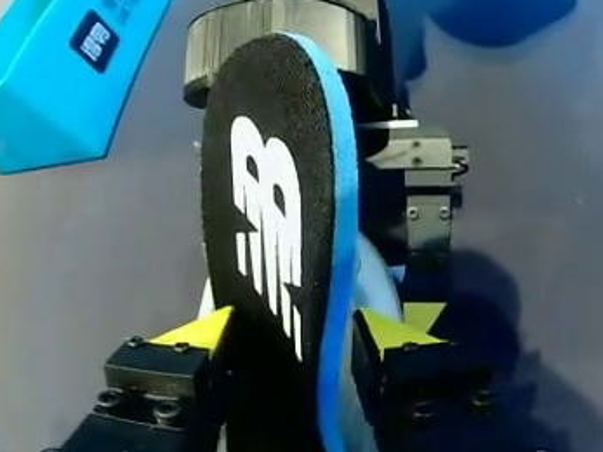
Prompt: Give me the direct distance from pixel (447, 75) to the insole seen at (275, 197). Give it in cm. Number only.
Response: 21.2

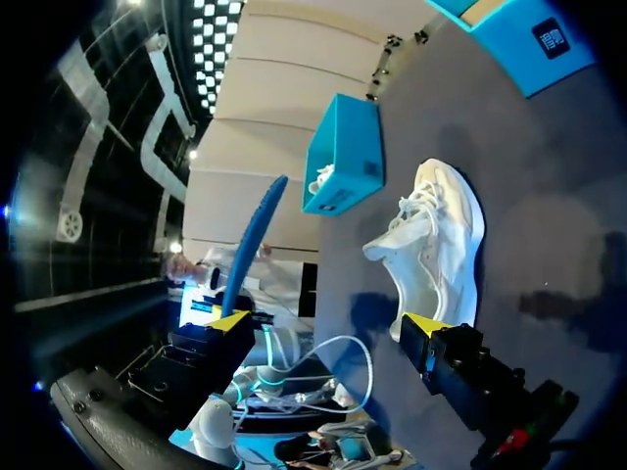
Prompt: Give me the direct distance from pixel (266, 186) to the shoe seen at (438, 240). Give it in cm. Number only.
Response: 185.4

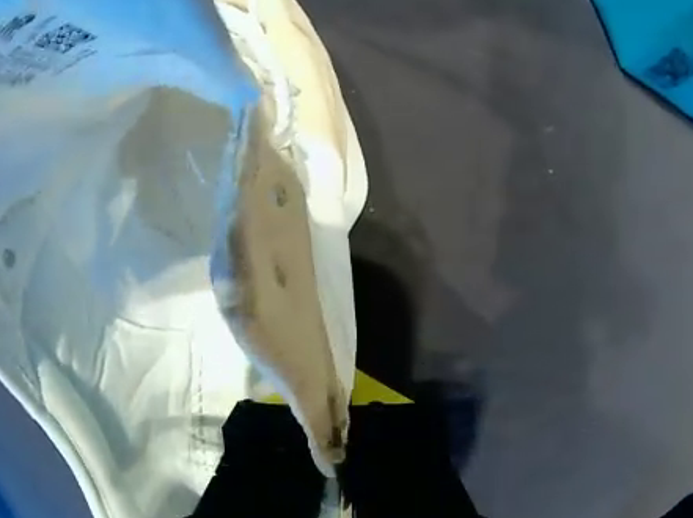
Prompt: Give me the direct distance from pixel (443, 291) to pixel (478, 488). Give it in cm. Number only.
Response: 11.6

